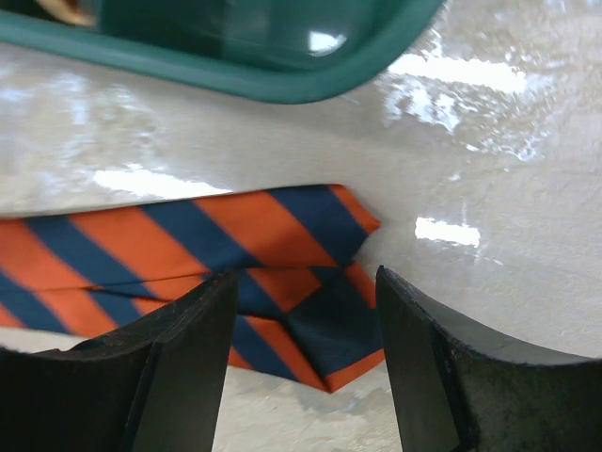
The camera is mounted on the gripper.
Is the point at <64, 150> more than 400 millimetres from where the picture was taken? no
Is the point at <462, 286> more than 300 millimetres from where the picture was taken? no
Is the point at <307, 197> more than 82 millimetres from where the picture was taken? yes
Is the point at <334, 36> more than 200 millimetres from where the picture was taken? no
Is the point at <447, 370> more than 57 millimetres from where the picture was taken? yes
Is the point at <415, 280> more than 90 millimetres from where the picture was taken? yes
